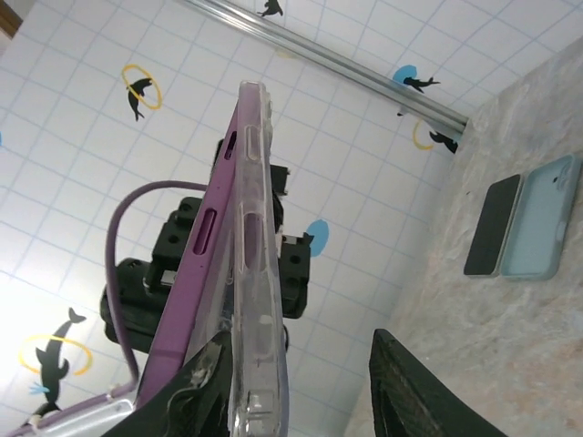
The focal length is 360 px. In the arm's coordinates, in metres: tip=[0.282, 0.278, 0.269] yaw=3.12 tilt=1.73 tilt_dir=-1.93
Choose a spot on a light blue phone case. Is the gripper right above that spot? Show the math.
Light blue phone case: pixel (539, 218)
Where the gripper would land: (302, 349)
Offset right in the picture ≈ 0.127 m
Offset up in the picture ≈ 0.320 m
Picture right, in the arm's axes = (cos(yaw), sin(yaw)) = (cos(3.12), sin(3.12)) = (-1.000, 0.022)
Picture up, in the arm's axes = (-sin(yaw), cos(yaw)) = (-0.022, -1.000)
Move = offset right × picture right + offset up × picture up = 0.127 × (-1.000, 0.022) + 0.320 × (-0.022, -1.000) = (-0.134, -0.317) m
Goal = tip + move = (0.282, 0.278) + (-0.134, -0.317) = (0.148, -0.039) m
Distance to move = √((-0.134)² + (-0.317)²) = 0.344 m
Lined up (within 0.02 m)? 0.344 ≥ 0.02, so no
